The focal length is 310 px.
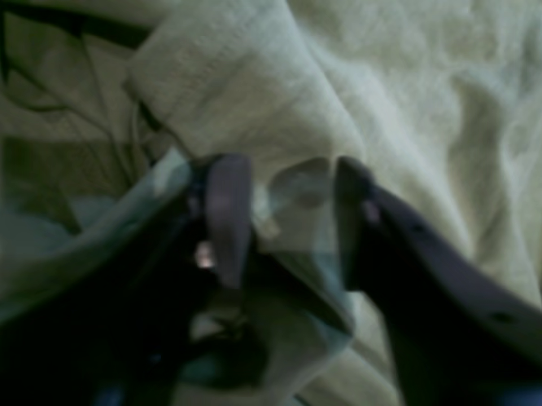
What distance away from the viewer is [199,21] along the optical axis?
0.093 m

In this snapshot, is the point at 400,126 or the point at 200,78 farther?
the point at 400,126

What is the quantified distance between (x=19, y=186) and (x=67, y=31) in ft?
0.174

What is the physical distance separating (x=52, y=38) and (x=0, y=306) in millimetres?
87

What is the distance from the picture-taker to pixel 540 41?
13.9cm

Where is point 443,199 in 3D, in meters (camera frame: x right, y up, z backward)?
(0.080, 0.002, -0.139)

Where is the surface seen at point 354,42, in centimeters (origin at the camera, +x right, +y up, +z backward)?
(3.4, 6.5, -12.4)

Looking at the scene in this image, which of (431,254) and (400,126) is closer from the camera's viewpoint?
(431,254)

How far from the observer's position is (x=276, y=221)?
114 millimetres

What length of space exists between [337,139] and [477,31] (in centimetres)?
9.3

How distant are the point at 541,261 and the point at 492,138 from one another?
102 mm

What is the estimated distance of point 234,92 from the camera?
0.327ft

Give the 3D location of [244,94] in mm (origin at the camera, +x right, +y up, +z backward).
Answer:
(-8, 35, -100)

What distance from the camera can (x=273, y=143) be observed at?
107mm

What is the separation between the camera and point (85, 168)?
10.9 cm

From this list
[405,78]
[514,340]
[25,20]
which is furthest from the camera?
[405,78]

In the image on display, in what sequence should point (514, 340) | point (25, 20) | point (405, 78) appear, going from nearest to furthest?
point (514, 340) < point (25, 20) < point (405, 78)

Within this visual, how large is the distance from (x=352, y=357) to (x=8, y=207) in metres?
0.145

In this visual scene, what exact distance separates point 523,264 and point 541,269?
5.3 centimetres

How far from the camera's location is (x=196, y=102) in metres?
0.101

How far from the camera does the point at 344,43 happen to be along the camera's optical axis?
124mm

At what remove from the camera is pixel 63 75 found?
10.1cm

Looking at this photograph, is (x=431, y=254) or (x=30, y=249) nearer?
(x=431, y=254)
